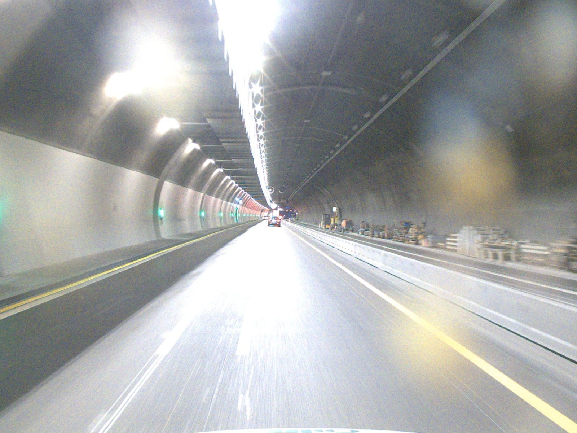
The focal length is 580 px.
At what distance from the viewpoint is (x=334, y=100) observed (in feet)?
112

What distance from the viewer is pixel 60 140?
50.7ft

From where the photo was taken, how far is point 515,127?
22.7 metres

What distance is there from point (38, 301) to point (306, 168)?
70128 millimetres

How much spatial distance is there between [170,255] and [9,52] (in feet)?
34.8

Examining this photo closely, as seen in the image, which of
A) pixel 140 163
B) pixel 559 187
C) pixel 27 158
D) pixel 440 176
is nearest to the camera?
pixel 27 158

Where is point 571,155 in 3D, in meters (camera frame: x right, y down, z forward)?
(9.79, -2.00, 20.23)

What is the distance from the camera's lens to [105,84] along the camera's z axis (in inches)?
627

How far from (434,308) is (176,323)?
4.43m

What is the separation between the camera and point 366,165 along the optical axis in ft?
168

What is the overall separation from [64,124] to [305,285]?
25.0 ft

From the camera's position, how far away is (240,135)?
2865 centimetres

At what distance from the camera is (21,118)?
41.8 feet

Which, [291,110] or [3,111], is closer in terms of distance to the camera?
[3,111]

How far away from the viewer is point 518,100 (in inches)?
822

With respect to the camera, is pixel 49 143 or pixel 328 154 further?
pixel 328 154

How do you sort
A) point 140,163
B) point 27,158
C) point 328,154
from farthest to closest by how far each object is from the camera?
point 328,154
point 140,163
point 27,158

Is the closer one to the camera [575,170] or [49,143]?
[49,143]

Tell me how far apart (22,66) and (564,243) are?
1656 centimetres

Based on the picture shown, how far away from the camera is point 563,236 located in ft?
63.8

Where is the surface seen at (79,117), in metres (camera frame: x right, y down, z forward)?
(-5.73, -2.60, 15.89)

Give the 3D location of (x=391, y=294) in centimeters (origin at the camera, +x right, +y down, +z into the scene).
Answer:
(207, 151, 1178)

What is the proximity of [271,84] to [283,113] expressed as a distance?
367 inches
